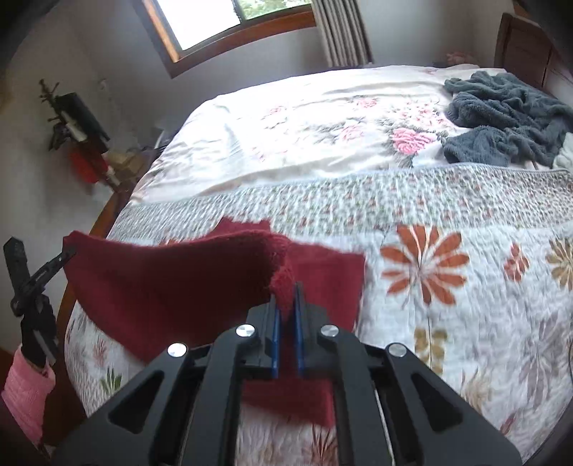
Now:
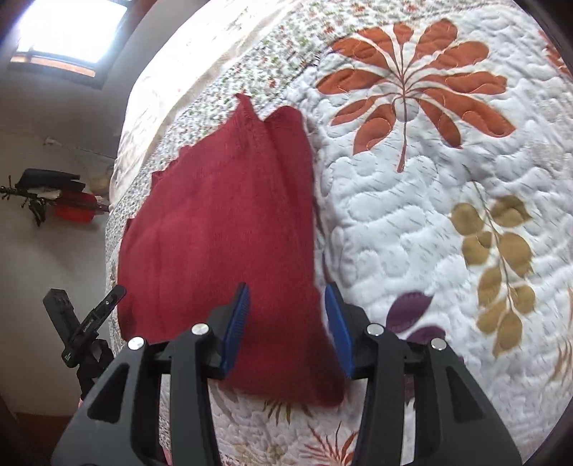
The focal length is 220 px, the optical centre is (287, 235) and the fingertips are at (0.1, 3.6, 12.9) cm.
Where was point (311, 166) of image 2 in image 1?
[361, 288]
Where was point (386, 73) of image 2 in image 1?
[415, 261]
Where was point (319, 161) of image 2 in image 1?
[367, 288]
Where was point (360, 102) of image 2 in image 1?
[397, 271]
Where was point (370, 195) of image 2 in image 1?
[387, 315]
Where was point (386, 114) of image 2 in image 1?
[406, 282]
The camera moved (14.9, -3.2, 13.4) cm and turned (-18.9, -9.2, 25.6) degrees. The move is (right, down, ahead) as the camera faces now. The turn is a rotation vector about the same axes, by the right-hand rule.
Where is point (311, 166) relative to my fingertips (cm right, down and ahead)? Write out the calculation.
Same point in image 1: (361, 288)
Lens distortion: too large to triangulate
Depth ≈ 16.2 cm
Right of the camera ≈ 1.8 cm
Down from the camera ≈ -5.3 cm
From the fingertips = (right, down, depth) - fingertips = (1.8, -5.3, 16.2) - (0.1, 3.6, 12.9) = (1.7, -8.9, 3.3) cm
Would the fingertips close on that exact spot? no
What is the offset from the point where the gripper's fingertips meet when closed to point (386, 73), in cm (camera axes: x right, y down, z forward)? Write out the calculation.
Same point in image 1: (415, 261)
Lens distortion: too large to triangulate
Depth ≈ 11.7 cm
Right of the camera ≈ 7.3 cm
Down from the camera ≈ -11.9 cm
From the fingertips = (right, down, depth) - fingertips = (7.3, -11.9, 11.7) - (0.1, 3.6, 12.9) = (7.2, -15.5, -1.2) cm
Would the fingertips close on that exact spot? no
